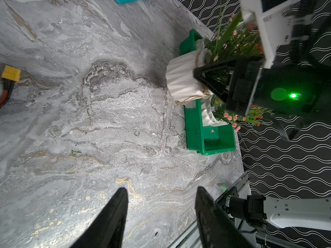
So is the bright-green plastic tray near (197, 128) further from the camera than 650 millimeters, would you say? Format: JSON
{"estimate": false}
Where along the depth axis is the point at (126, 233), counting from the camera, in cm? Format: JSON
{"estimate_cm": 26.2}
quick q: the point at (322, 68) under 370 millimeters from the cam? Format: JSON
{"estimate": true}
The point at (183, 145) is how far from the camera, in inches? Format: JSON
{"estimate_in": 16.4}
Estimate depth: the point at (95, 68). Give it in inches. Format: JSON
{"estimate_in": 10.1}
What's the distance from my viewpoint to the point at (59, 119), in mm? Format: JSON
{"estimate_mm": 209}
